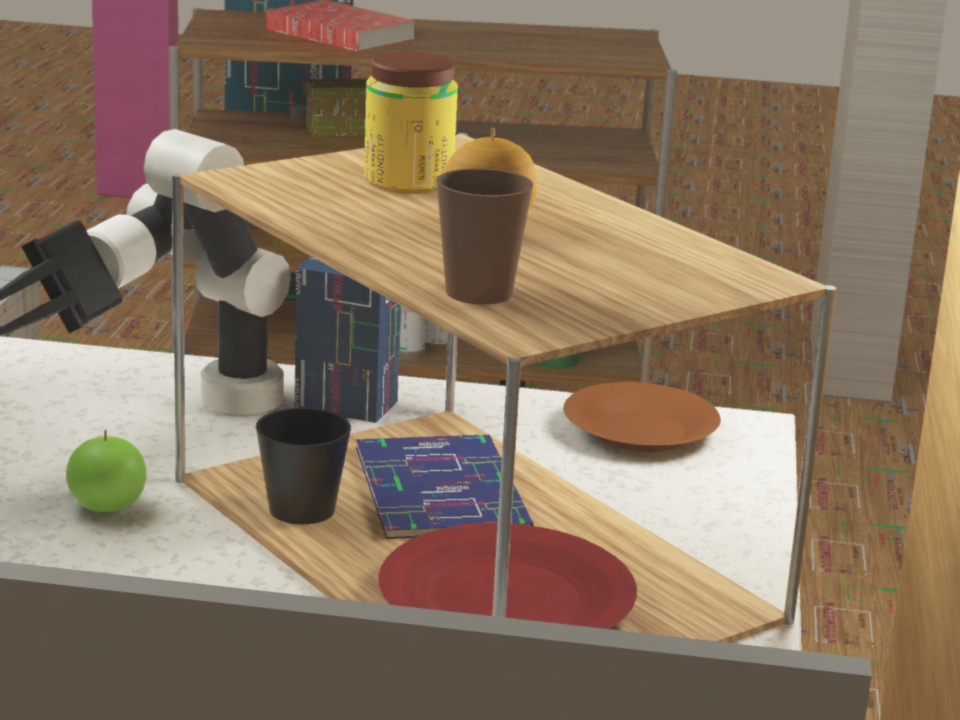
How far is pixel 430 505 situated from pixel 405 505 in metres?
0.022

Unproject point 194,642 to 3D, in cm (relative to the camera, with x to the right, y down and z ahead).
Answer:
(-17.1, 16.9, 116.5)

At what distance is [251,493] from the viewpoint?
1764 mm

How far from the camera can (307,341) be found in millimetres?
1933

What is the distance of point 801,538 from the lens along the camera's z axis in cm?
157.1

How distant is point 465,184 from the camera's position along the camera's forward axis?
1.443m

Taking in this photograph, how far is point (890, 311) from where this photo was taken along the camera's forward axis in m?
3.689

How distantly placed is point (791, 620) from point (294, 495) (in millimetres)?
440

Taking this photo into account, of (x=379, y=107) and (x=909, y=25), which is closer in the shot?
(x=379, y=107)

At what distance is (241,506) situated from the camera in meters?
1.739

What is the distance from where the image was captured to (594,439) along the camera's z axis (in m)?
1.929

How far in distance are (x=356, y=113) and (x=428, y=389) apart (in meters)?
1.355

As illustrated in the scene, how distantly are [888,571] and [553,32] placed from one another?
106.4 cm

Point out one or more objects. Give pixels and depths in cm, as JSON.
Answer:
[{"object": "plate", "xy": [641, 415], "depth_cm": 198.1}]

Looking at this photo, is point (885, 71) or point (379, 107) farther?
point (885, 71)

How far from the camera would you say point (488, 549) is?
1.666m

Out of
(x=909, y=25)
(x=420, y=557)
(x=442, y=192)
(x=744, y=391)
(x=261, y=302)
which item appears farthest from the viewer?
(x=744, y=391)

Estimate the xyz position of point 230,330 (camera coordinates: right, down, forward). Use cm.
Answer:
(-24.7, -2.9, 192.2)
